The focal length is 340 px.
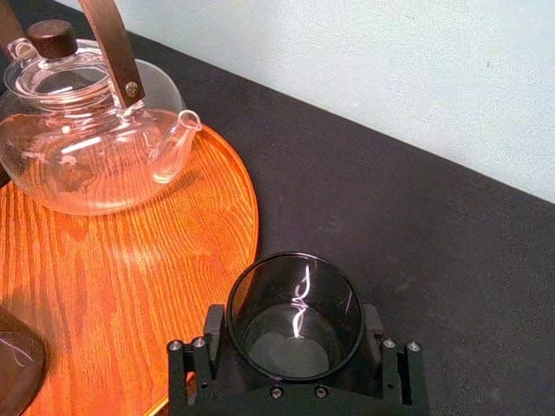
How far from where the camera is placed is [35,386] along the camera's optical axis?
19.0 cm

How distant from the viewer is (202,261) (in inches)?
9.69

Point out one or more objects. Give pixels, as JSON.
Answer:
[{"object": "glass", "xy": [295, 316]}]

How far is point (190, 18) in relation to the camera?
431 millimetres

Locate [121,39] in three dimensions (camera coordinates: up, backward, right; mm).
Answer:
(103, -199, -93)

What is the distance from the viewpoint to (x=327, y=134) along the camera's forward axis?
353mm

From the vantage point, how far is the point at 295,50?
1.193ft

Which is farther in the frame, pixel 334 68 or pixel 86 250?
pixel 334 68

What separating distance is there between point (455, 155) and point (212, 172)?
0.230 meters

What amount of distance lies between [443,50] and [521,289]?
193 millimetres

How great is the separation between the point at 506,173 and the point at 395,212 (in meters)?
0.118

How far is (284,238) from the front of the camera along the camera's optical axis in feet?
0.867

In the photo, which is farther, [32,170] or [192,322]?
[32,170]

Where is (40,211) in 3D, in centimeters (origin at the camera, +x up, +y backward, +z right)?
(0.1, -27.8, -19.7)

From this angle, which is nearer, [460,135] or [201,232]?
[201,232]

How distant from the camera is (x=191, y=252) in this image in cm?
25.2

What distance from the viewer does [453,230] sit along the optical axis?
270mm

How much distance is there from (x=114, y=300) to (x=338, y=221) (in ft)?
0.567
